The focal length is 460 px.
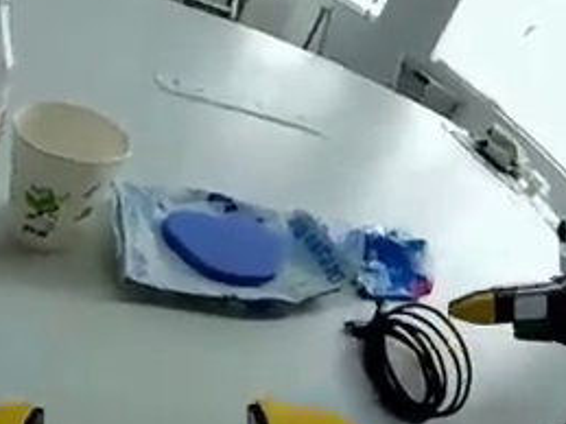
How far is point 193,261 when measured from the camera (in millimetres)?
335

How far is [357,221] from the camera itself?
1.859 feet

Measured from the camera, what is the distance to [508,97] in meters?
2.637

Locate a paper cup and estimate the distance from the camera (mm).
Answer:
[66,169], 232 mm

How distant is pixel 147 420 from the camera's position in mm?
224

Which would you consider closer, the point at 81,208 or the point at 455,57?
the point at 81,208

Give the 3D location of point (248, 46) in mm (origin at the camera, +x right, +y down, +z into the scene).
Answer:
(-68, -382, 1031)

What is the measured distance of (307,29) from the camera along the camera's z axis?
3974 millimetres

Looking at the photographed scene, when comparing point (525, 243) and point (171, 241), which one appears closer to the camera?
point (171, 241)

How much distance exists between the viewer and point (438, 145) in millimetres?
1277

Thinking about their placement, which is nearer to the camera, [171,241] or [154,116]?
[171,241]

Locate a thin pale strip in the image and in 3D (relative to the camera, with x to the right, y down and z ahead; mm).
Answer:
[243, 101], at (-57, -169, 697)

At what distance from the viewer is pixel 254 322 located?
0.331 m

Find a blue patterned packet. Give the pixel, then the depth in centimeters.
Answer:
[390,258], 50.4 centimeters

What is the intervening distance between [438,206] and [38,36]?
71.2 centimetres

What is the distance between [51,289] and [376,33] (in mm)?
1847

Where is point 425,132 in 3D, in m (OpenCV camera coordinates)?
(0.433, -0.228, 1.321)

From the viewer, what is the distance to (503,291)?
391 mm

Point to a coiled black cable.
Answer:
(418, 352)

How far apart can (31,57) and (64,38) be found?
11.0 centimetres

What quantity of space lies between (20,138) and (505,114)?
289.7 cm
